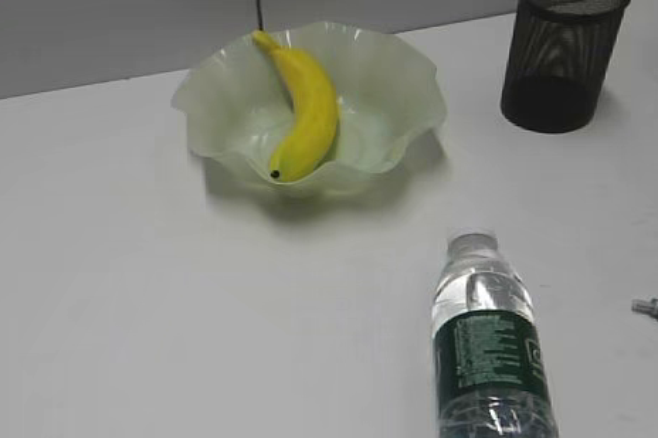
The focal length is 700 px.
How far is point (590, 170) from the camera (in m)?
0.546
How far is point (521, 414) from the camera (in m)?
0.348
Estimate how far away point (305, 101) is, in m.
0.572
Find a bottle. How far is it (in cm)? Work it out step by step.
Position in the image: (497, 424)
Edges: (436, 364), (540, 356)
Size in the image = sqrt((540 - 436)^2 + (364 - 356)^2) = 104 px
Physical size ≈ 5.4 cm
Depth = focal length * physical size / size in the image = 700 * 5.4 / 104 = 36.3 cm
